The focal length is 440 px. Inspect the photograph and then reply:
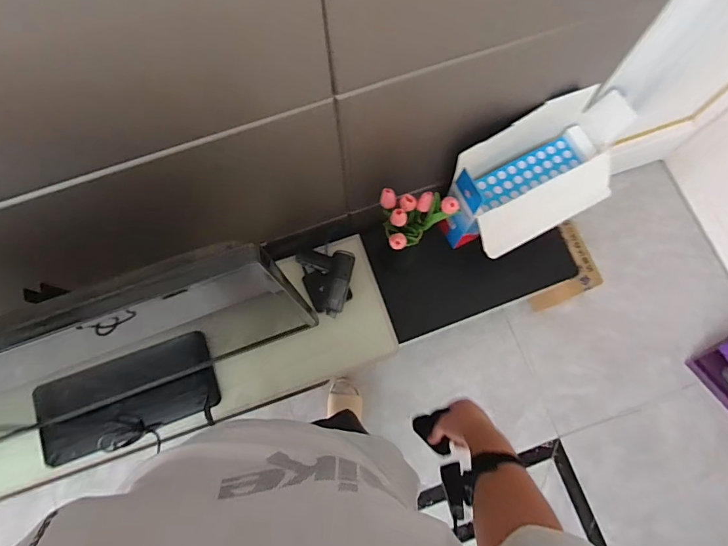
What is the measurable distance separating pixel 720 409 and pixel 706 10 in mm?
1272

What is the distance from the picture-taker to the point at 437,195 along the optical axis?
890 mm

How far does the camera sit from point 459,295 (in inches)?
46.59

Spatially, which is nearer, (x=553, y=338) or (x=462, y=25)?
(x=462, y=25)

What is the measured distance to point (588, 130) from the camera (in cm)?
100.5

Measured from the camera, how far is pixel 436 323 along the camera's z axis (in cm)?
118.3

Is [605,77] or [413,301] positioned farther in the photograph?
[413,301]

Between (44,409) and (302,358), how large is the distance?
67.0cm

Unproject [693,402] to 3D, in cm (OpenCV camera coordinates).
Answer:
(109.2, 42.8, 144.3)

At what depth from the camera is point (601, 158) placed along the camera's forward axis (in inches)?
38.61

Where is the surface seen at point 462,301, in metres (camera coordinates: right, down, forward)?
(0.268, 0.079, 1.186)

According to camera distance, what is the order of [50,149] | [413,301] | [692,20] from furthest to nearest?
[413,301] → [692,20] → [50,149]

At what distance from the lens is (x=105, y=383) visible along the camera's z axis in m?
1.162

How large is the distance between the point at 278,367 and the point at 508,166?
0.736 metres

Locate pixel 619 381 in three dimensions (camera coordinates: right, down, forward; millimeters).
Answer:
(866, 367, 1475)

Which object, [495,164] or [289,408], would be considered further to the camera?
[289,408]

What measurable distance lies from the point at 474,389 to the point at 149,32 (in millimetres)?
1278

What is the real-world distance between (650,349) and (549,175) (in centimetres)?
89.1

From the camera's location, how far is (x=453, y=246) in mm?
1147

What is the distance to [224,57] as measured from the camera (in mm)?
703

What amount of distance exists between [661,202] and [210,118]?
1.533 metres

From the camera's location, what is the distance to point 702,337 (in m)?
1.470

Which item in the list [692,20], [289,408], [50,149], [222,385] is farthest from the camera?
[289,408]
